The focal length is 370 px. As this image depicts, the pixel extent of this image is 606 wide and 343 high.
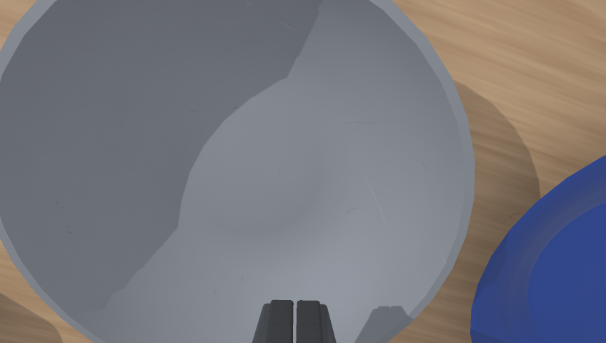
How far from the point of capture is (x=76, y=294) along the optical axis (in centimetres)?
13.2

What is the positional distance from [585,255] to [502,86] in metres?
0.09

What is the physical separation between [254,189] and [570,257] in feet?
0.47

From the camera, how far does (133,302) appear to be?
0.474ft

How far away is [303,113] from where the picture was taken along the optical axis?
13.9 centimetres

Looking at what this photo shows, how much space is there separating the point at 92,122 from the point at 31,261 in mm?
50

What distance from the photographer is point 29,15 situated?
0.303 feet

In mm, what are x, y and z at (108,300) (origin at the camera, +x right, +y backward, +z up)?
(-74, -139, -49)

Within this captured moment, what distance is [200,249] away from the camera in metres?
0.16

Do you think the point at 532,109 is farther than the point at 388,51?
Yes

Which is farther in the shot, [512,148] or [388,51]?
[512,148]

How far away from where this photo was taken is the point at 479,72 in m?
0.14

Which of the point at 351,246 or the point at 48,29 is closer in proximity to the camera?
the point at 48,29

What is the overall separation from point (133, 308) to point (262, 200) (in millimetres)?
65

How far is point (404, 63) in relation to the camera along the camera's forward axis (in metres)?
0.11

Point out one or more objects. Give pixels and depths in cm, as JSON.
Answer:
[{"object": "bowl", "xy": [229, 165], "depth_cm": 14.7}]

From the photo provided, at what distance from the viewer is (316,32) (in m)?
0.12

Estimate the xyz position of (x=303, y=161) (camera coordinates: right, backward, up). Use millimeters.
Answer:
(0, -146, 4)
